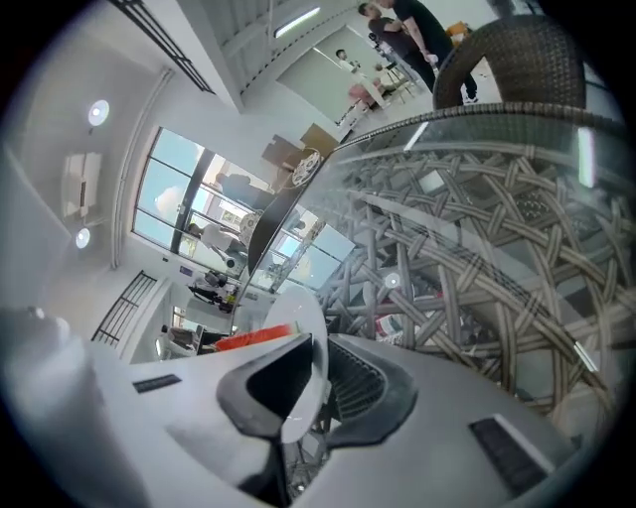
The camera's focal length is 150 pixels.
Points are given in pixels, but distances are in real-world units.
- Please estimate how far the spot at pixel (230, 221) lies from the spot at pixel (283, 164). Use a full sentence.
- The vector from the spot at pixel (230, 221) to the spot at pixel (283, 164) has a length of 7.5 feet.
- Assess if the spot at pixel (225, 210) is at a larger distance from the camera than the spot at pixel (283, 164).
- Yes.
- Where along the depth axis is the spot at pixel (322, 259), counting from the camera? Use a full sentence.
- The spot at pixel (322, 259) appears at a camera distance of 0.7 feet.
- From the camera, how far is the spot at pixel (254, 295)? Use a full sentence.
- The spot at pixel (254, 295) lies at roughly 1.3 feet from the camera.
- the depth at the spot at pixel (230, 221)? Use a full sentence.
- The camera is separated from the spot at pixel (230, 221) by 12.7 feet.
- What is the Euclidean distance between the spot at pixel (225, 210) and the spot at pixel (254, 295)? Use a full sentence.
- A straight line from the spot at pixel (225, 210) to the spot at pixel (254, 295) would be 14.2 feet long.
- What is the depth value of the spot at pixel (180, 274)? Use a full sentence.
- As far as I can tell, the spot at pixel (180, 274) is 11.8 feet from the camera.
- What's the camera's distance to the spot at pixel (380, 172)? Use a full sentence.
- From the lens, the spot at pixel (380, 172) is about 0.6 feet away.
